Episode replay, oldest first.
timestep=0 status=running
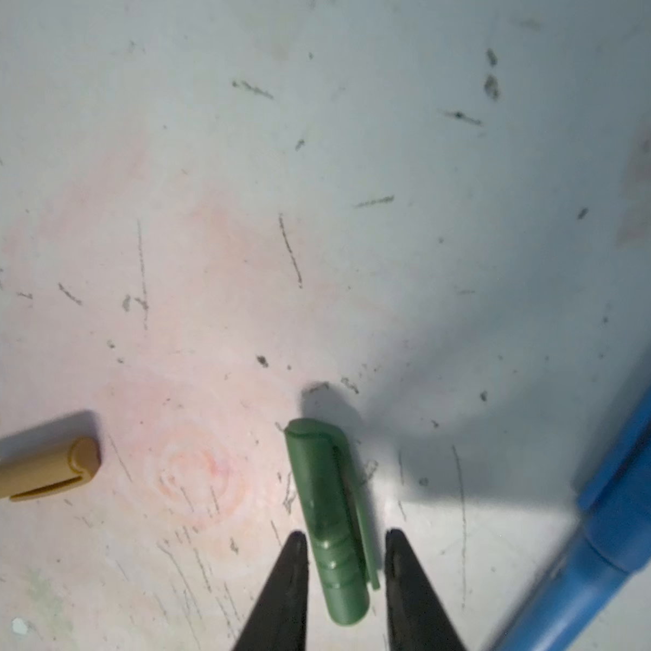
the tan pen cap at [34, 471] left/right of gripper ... Left.
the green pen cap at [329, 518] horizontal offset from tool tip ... 0.2 centimeters left.
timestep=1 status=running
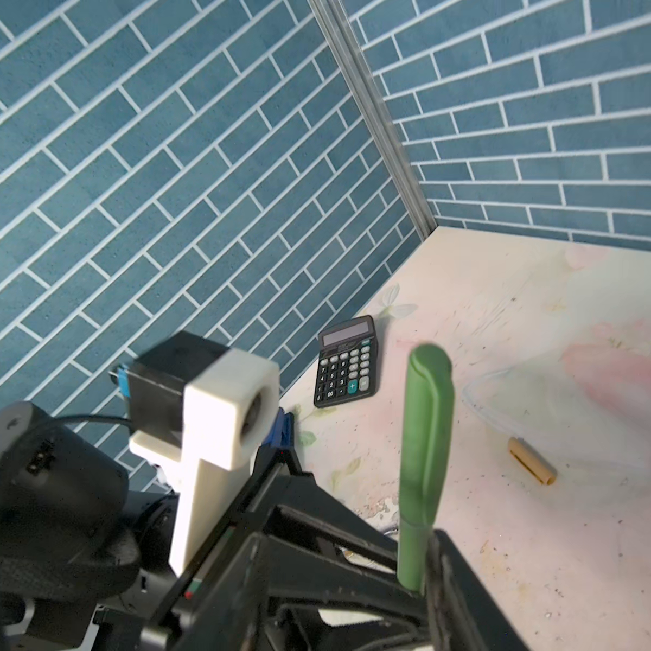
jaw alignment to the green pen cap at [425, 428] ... 2.3 centimeters right, 2.7 centimeters up.
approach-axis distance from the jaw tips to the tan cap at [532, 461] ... 23.3 centimeters.
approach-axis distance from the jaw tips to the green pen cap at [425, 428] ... 1.2 centimeters.
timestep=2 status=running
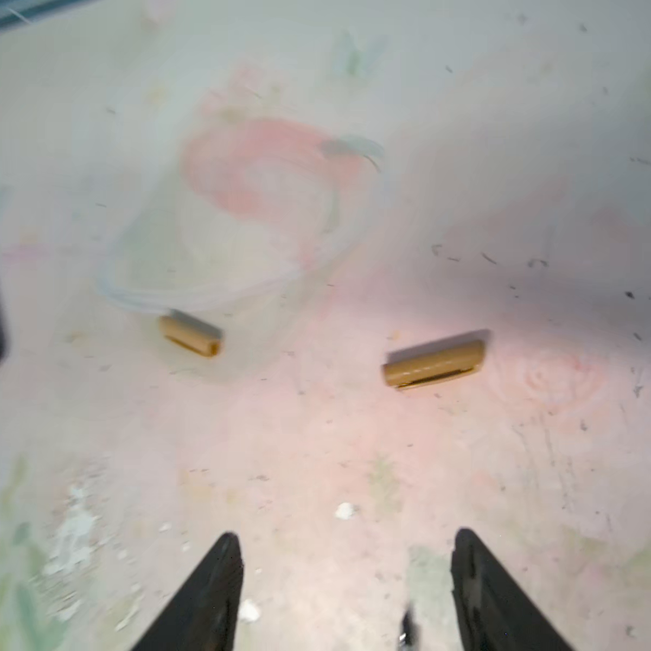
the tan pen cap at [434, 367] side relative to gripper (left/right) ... Right.
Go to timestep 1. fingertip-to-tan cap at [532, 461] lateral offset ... 20.7 centimeters right.
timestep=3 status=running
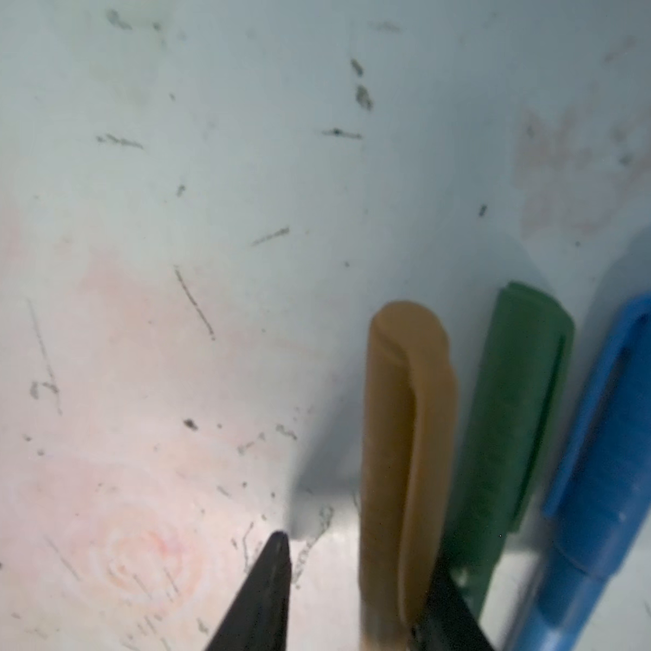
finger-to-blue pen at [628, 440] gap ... 6.9 centimeters.
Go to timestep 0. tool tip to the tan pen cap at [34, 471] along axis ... 3.5 centimeters.
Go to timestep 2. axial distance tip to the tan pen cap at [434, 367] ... 11.7 centimeters.
